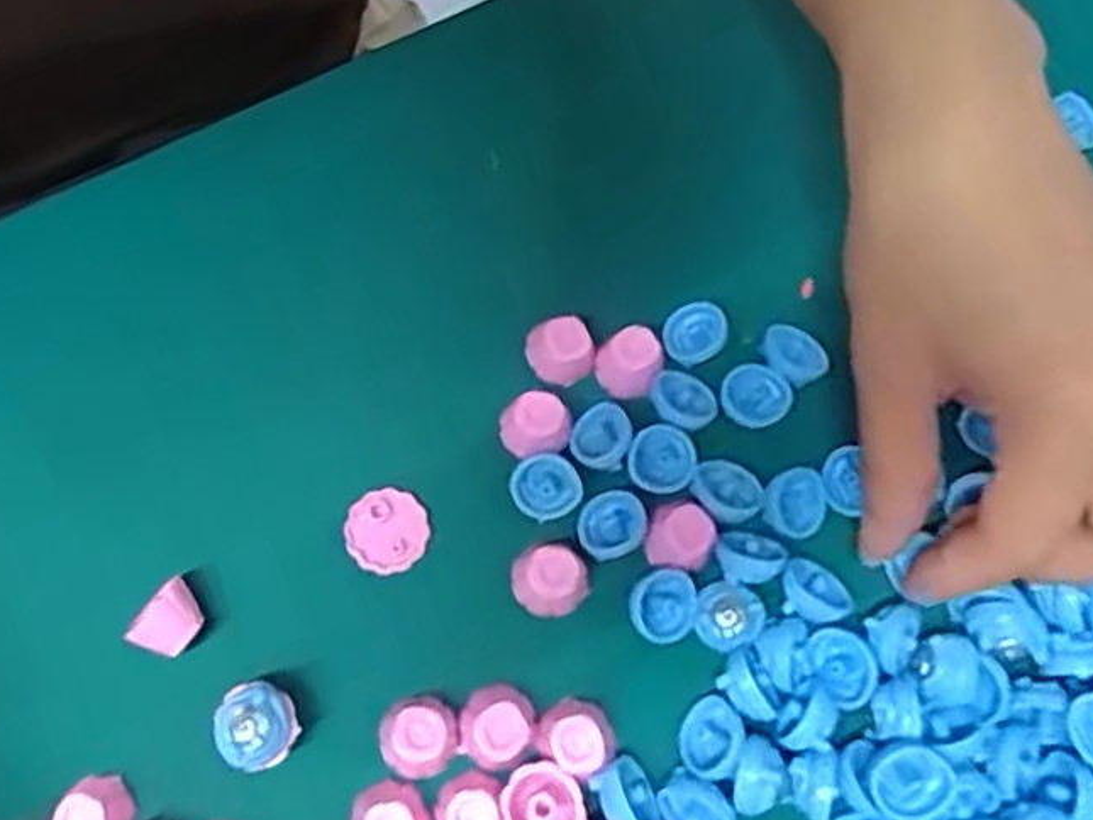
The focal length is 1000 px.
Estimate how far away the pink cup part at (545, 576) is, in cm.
27.4
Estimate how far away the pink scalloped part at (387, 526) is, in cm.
29.0
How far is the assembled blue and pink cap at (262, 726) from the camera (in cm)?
26.1
